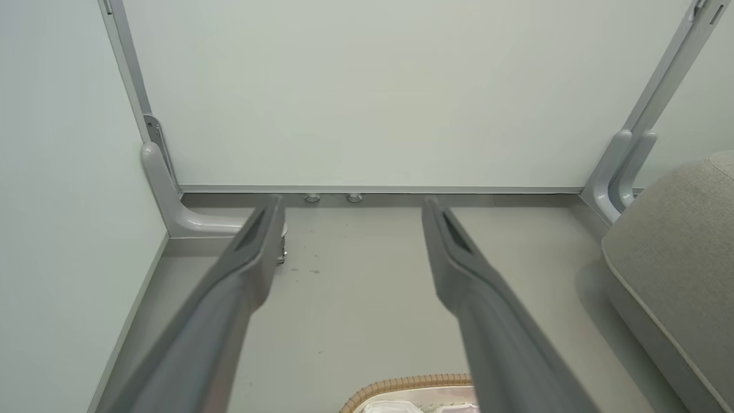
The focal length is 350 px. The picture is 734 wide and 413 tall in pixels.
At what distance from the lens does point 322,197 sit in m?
0.838

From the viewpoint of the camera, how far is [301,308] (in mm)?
604

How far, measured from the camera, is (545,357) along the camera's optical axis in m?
0.064

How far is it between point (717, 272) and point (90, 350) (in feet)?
2.532

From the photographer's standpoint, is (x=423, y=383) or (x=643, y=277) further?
(x=643, y=277)

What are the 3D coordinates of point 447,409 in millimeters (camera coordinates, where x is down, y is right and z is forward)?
(234, 92, 408)

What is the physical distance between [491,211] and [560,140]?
0.729ft

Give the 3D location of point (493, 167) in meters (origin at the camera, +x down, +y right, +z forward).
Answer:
(-0.087, 0.278, 0.771)

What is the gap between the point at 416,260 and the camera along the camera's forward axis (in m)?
0.723

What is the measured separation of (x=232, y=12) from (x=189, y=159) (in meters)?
0.294

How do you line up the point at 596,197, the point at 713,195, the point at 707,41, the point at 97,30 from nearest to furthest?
the point at 97,30 → the point at 713,195 → the point at 707,41 → the point at 596,197

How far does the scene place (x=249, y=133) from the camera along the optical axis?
63.1cm

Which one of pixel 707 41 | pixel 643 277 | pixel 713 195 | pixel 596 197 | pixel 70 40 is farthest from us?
pixel 596 197

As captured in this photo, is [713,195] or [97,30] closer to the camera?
[97,30]

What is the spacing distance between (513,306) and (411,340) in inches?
21.75

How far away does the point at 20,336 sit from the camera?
0.273 m

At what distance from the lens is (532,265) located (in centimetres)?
74.8

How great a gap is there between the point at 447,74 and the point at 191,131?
483 millimetres

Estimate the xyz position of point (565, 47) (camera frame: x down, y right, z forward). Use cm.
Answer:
(-28.5, 35.5, 61.3)

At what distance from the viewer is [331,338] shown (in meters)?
0.572

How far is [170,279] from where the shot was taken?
61.2 cm

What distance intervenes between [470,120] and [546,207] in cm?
37.5

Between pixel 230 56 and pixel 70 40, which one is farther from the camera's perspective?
pixel 230 56
